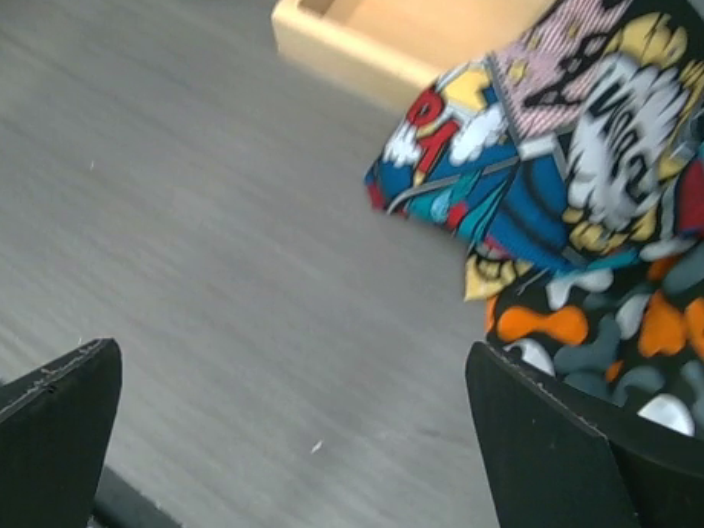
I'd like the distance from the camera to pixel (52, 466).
about 10.4 centimetres
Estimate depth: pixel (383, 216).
about 45.7 centimetres
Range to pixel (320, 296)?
about 44.0 centimetres
